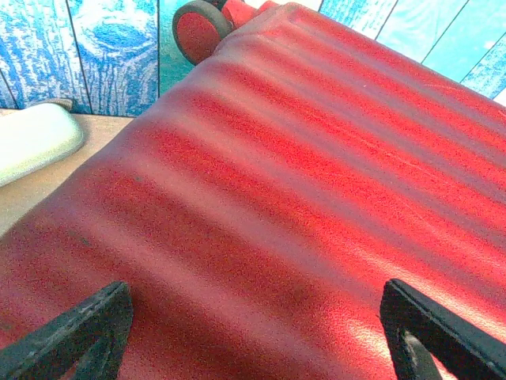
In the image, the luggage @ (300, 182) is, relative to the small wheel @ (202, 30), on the right.
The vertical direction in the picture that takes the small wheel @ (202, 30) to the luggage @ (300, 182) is down.
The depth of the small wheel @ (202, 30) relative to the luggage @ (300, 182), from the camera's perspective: farther.
